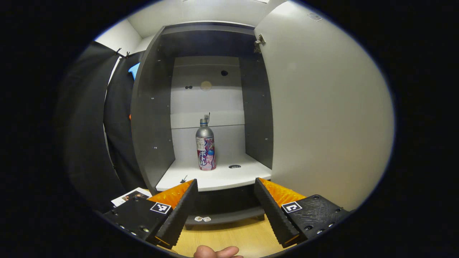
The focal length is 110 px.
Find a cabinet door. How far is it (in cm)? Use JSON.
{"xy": [322, 114], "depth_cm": 14.0}
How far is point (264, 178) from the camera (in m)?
0.281
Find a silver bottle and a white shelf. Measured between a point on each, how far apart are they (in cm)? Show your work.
Silver bottle: at (206, 146), depth ≈ 36.4 cm
White shelf: at (214, 177), depth ≈ 30.7 cm
Offset across the image ≈ 10.3 cm
Depth offset = 36.4 - 30.7 = 5.7 cm
Distance = √(offset across the image² + depth offset²) = √(10.3² + 5.7²) = 11.8 cm
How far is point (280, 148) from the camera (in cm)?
26.2
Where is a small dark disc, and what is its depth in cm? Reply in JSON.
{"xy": [234, 166], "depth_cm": 39.0}
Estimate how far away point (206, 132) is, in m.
0.367
